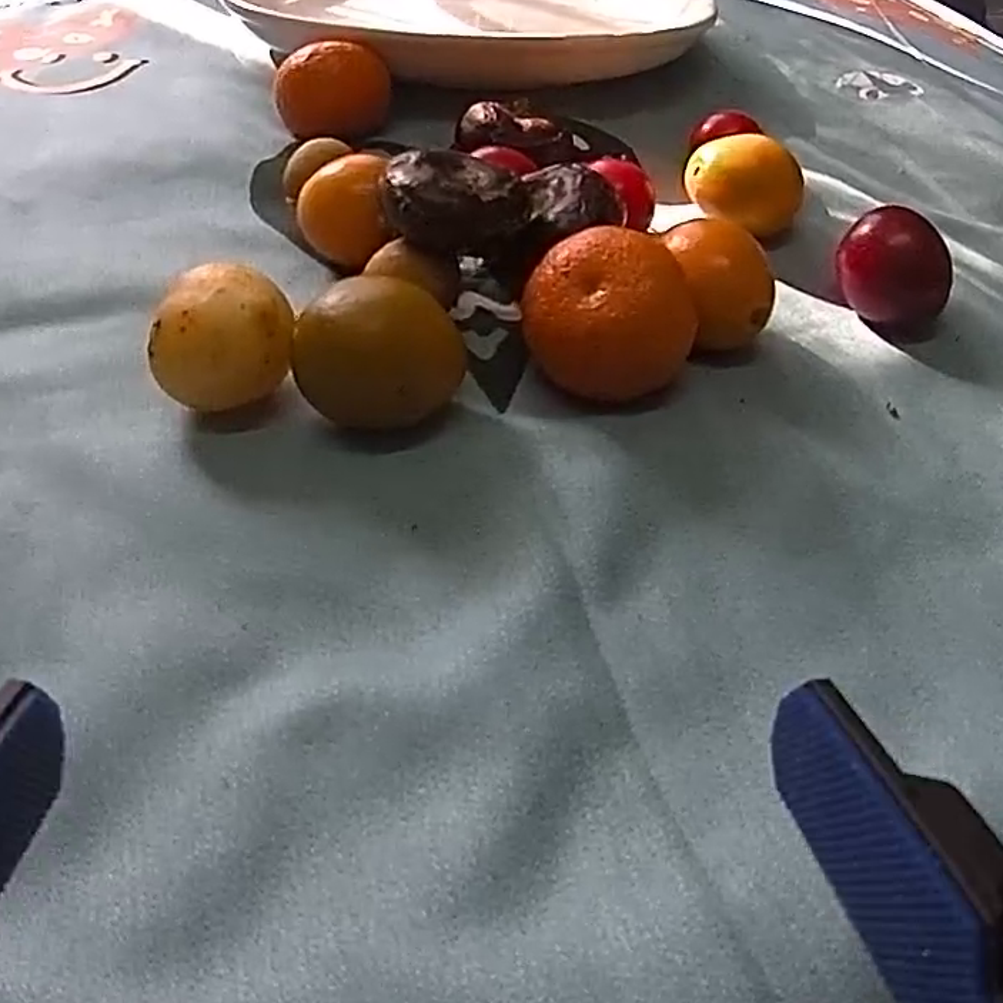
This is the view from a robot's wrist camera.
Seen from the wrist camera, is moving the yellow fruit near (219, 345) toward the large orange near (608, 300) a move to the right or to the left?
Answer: right
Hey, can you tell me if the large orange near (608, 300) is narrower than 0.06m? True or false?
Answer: true
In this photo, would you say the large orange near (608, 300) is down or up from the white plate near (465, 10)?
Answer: down
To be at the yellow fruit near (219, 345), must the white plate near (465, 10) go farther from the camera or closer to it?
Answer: closer
